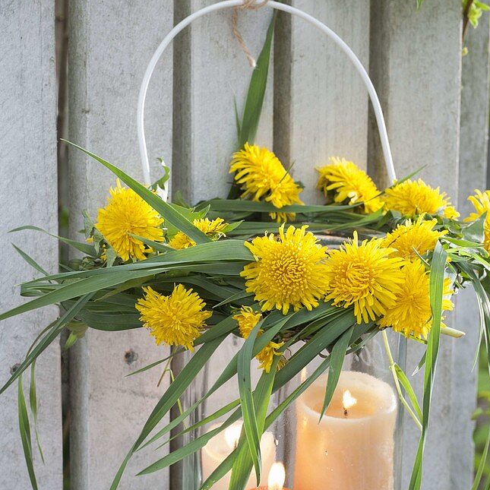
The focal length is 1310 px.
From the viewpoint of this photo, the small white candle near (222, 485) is 0.796 meters away.
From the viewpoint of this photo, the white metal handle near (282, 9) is 0.844 meters away.
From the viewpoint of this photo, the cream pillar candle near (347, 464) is 0.782 meters away.
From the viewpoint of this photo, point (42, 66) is 0.820 meters away.
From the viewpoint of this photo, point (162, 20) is 0.849 meters away.
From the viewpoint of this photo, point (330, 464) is 0.781 meters away.
